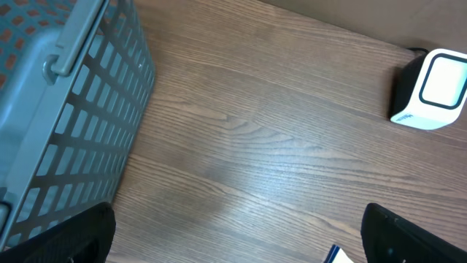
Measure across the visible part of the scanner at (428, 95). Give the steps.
Physical size ≈ 14.6 cm
Opposite edges: (423, 129), (437, 49)
Apparent size = √((437 − 423)² + (129 − 49)²) = 81 px
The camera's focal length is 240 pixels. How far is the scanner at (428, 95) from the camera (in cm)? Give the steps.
Distance from the camera = focal length × physical size / apparent size = 240 × 14.6 / 81 = 43.3 cm
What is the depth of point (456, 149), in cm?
46.0
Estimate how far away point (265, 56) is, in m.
0.475
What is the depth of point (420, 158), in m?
0.453
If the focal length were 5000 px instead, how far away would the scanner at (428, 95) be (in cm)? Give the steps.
Distance from the camera = focal length × physical size / apparent size = 5000 × 14.6 / 81 = 901.2 cm
